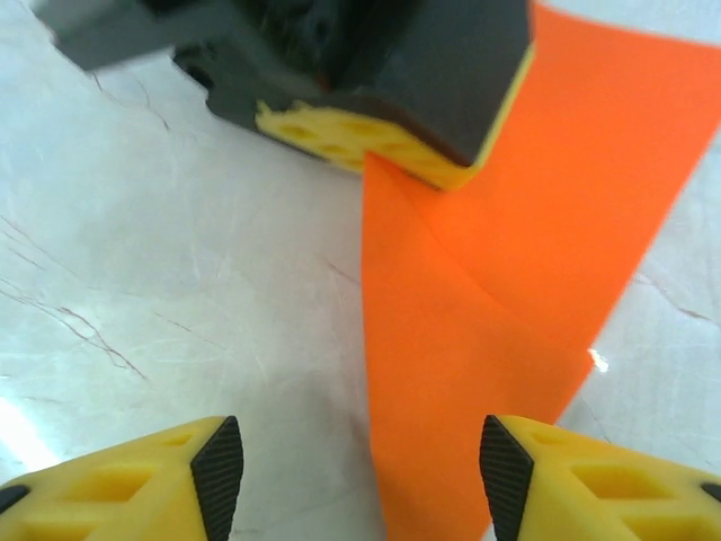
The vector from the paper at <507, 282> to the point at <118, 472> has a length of 11.5 centimetres.
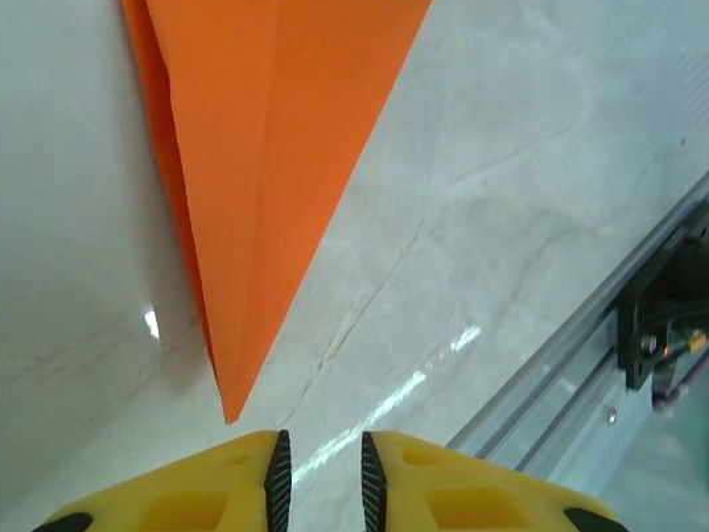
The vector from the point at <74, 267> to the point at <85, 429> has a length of 3.2 centimetres.
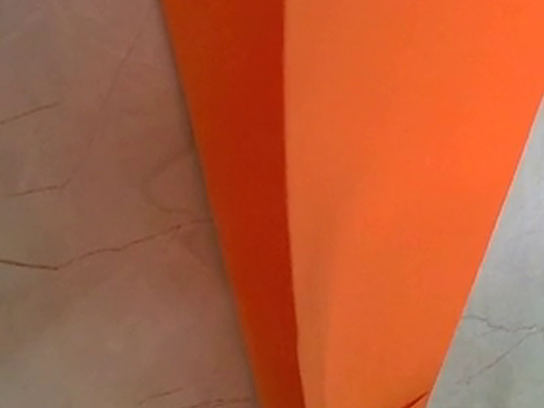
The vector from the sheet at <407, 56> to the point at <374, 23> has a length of 1.2 centimetres.
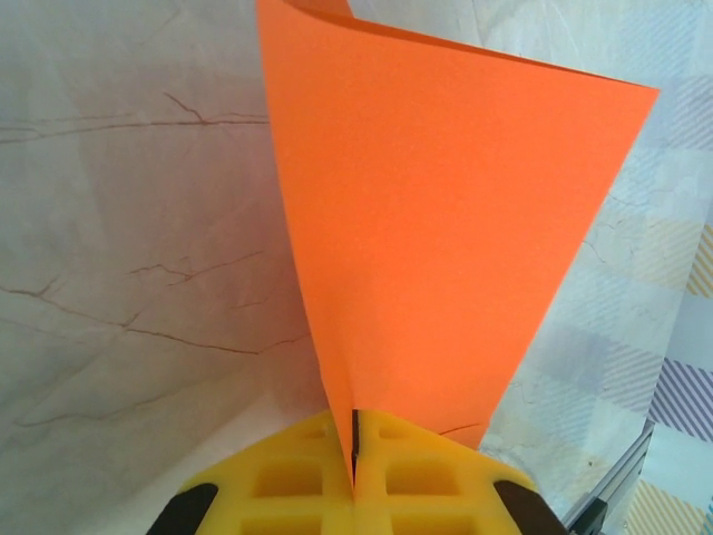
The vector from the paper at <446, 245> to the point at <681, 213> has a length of 39.5 centimetres.
